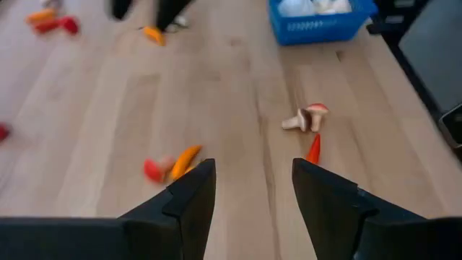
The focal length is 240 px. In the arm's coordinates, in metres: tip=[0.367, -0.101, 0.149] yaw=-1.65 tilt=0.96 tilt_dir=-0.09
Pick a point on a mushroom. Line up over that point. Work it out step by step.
Mushroom: pixel (316, 108)
Going straight down, the gripper lands at: (241, 239)
Gap right in the image ≈ 0.094 m
Gap up in the image ≈ 0.143 m
Image right, in the arm's axes = (cos(yaw), sin(yaw)) = (cos(-1.65), sin(-1.65)) = (-0.079, -0.997)
Image up, in the arm's axes = (-sin(yaw), cos(yaw)) = (0.997, -0.079)
Move = gap right × image right + gap up × image up = 0.094 × (-0.079, -0.997) + 0.143 × (0.997, -0.079) = (0.135, -0.105) m
New position = tip + move = (0.367, -0.101) + (0.135, -0.105) = (0.502, -0.206) m
Length of the move = √(0.135² + (-0.105)²) = 0.171 m
Lined up before the move (within 0.02 m)? 0.171 ≥ 0.02, so no
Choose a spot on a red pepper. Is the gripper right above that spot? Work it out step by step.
Red pepper: pixel (315, 150)
Going straight down, the gripper lands at: (241, 239)
Gap right in the image ≈ 0.087 m
Gap up in the image ≈ 0.093 m
Image right, in the arm's axes = (cos(yaw), sin(yaw)) = (cos(-1.65), sin(-1.65)) = (-0.079, -0.997)
Image up, in the arm's axes = (-sin(yaw), cos(yaw)) = (0.997, -0.079)
Move = gap right × image right + gap up × image up = 0.087 × (-0.079, -0.997) + 0.093 × (0.997, -0.079) = (0.086, -0.094) m
New position = tip + move = (0.367, -0.101) + (0.086, -0.094) = (0.453, -0.195) m
Length of the move = √(0.086² + (-0.094)²) = 0.127 m
Lined up (within 0.02 m)? 0.127 ≥ 0.02, so no
